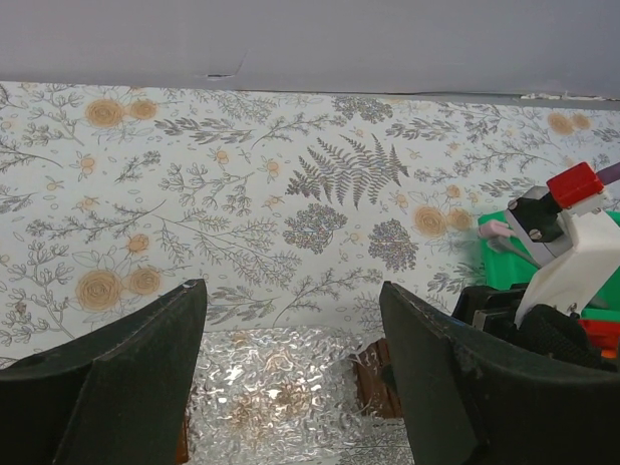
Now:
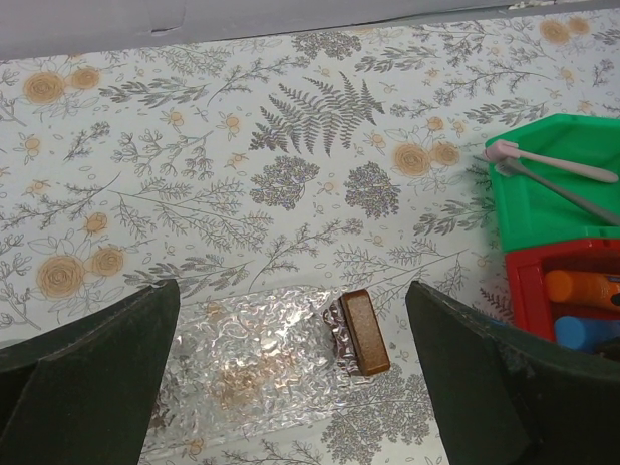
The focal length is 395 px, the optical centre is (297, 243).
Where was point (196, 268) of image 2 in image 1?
[226, 297]
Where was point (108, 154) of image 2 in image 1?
[156, 181]
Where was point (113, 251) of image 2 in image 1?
[151, 272]
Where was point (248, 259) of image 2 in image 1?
[275, 294]
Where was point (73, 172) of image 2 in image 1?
[122, 194]
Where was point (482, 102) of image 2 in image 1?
[495, 177]
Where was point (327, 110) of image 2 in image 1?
[358, 167]
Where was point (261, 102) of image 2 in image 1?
[300, 152]
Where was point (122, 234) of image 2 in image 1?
[161, 257]
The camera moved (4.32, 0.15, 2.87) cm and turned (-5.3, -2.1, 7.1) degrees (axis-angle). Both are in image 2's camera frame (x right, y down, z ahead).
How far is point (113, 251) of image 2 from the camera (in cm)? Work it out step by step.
Same point in image 1: (151, 272)
Lens distortion: small
Corrected for the turn = (151, 272) rotated by (5.3, 2.1, -7.1) degrees = (170, 252)
Parallax in x = 170 - 113 = 57 px
Pixels from centre = 170 - 297 = -127 px
Depth = (focal length * move right - pixels from centre * move ahead) / parallax = (395 * 4.32 - (-127) * 2.87) / 57 = (1706.4 - (-364.49)) / 57 = 2070.89 / 57 = 36.3 cm
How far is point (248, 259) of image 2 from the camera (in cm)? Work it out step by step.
Same point in image 1: (275, 294)
Lens distortion: small
Corrected for the turn = (275, 294) rotated by (5.3, 2.1, -7.1) degrees = (294, 259)
Parallax in x = 294 - 248 = 46 px
Pixels from centre = 294 - 297 = -3 px
Depth = (focal length * move right - pixels from centre * move ahead) / parallax = (395 * 4.32 - (-3) * 2.87) / 46 = (1706.4 - (-8.61)) / 46 = 1715.01 / 46 = 37.3 cm
